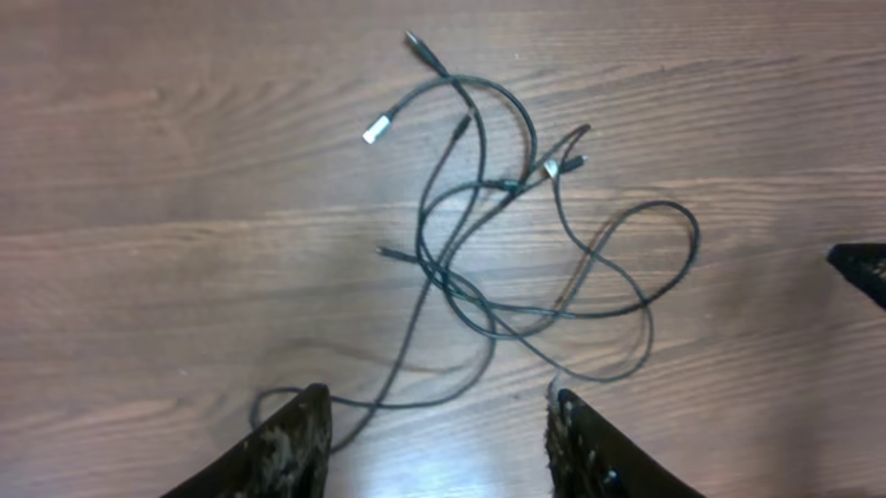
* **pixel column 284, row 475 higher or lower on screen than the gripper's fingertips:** lower
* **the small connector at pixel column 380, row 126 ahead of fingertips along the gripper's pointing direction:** 0.363m
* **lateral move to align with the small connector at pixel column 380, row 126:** 0.061m left
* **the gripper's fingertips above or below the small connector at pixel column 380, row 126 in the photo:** below
